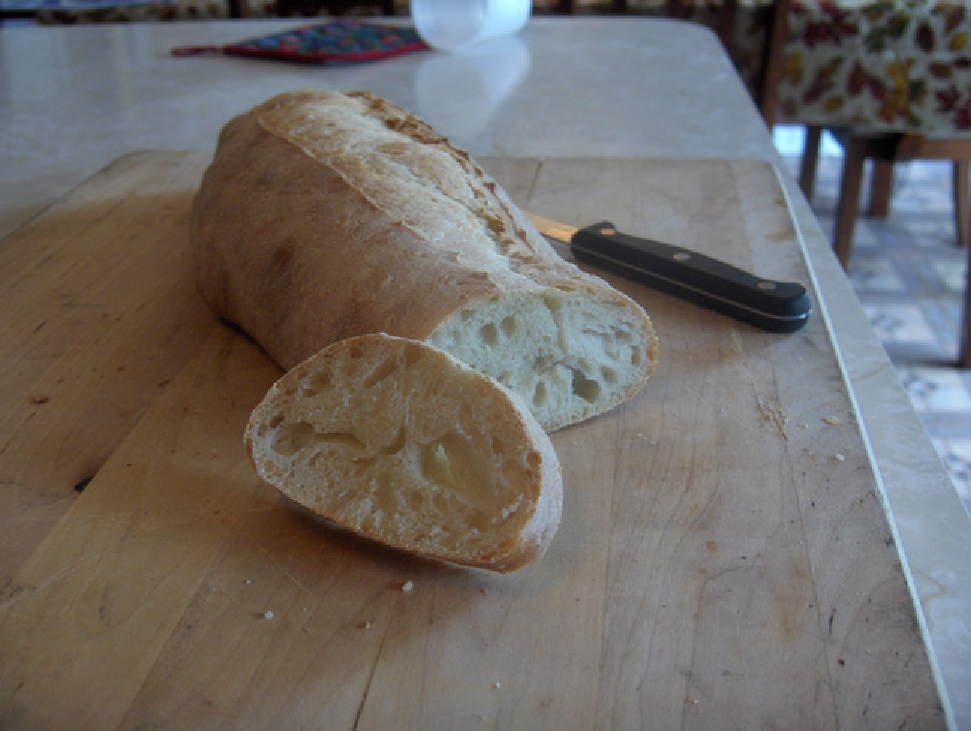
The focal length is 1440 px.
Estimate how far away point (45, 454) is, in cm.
56.9
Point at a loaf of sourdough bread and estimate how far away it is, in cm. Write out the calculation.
Position in the image: (403, 253)
Edge pixels: (210, 168), (651, 370)
Size in pixels = sqrt((651 - 210)^2 + (370 - 168)^2) = 485 px
Physical size: about 20.4 cm
Distance from the camera = focal length * physical size / size in pixels = 1440 * 20.4 / 485 = 60.6 cm
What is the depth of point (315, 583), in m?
0.508
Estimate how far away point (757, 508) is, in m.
0.537
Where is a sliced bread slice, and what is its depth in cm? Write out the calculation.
Position in the image: (411, 451)
Edge pixels: (267, 394), (561, 511)
Size in pixels = sqrt((561 - 267)^2 + (511 - 394)^2) = 316 px
Physical size: about 11.3 cm
Distance from the camera = focal length * physical size / size in pixels = 1440 * 11.3 / 316 = 51.5 cm
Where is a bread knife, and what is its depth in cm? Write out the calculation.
Position in the image: (685, 274)
Edge pixels: (523, 211), (808, 316)
Size in pixels = sqrt((808 - 523)^2 + (316 - 211)^2) = 304 px
Physical size: about 13.8 cm
Distance from the camera = focal length * physical size / size in pixels = 1440 * 13.8 / 304 = 65.4 cm
